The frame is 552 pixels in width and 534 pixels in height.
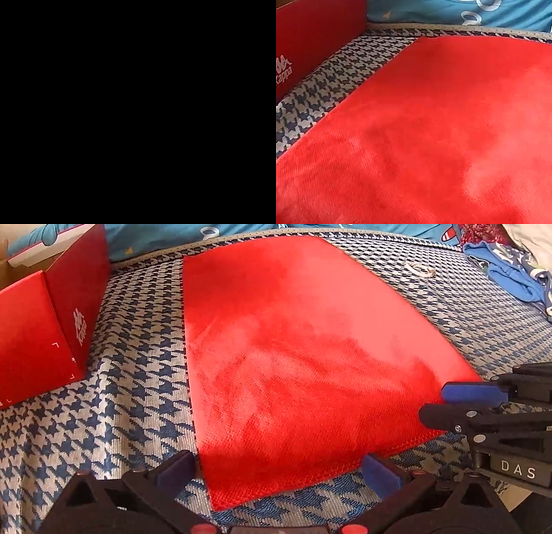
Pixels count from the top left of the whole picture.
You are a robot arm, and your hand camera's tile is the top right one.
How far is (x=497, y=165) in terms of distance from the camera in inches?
8.42

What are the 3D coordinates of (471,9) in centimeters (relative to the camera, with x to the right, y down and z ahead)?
(9.6, -19.3, 54.6)

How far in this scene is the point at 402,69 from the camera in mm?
387

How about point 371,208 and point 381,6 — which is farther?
point 381,6

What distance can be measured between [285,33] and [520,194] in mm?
341

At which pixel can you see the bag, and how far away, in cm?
(458, 162), 22.6 cm

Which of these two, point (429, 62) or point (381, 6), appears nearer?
point (429, 62)

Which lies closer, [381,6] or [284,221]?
[284,221]

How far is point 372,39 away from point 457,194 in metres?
0.427

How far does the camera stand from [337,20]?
50.1cm

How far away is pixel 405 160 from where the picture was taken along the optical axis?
0.234 metres

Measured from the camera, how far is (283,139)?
0.298m

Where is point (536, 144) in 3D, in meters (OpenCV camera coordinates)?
(0.093, 0.023, 0.224)

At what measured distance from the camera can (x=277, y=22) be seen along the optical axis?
35.3 cm

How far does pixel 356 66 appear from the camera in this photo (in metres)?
0.451

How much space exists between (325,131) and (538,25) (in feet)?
1.345

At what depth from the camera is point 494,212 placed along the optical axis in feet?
0.577

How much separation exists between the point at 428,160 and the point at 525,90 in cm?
14.1
